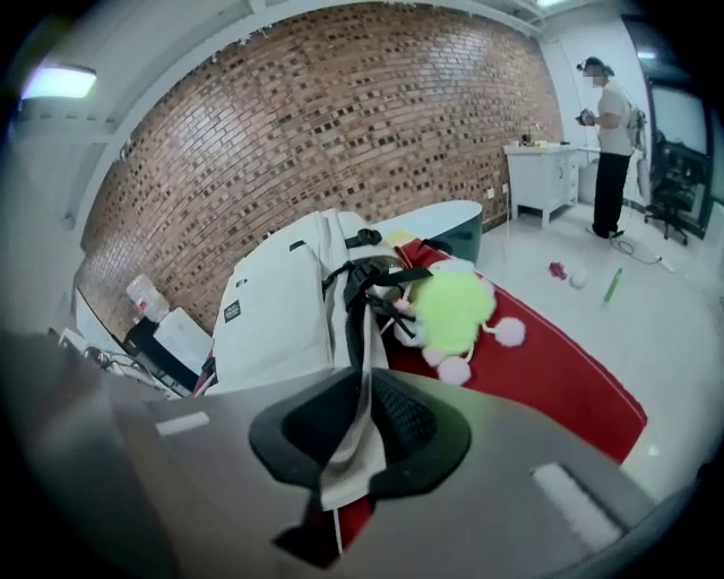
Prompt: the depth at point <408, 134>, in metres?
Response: It's 1.017 metres away.

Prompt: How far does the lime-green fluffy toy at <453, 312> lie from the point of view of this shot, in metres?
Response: Somewhere near 0.162 metres.

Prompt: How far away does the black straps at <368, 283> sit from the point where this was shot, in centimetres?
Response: I'd estimate 15.8 centimetres.

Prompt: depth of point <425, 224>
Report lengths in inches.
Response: Its depth is about 40.9 inches.

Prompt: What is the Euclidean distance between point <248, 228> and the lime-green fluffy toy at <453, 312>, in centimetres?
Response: They're about 142.9 centimetres apart.

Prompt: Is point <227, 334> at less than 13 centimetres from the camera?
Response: no

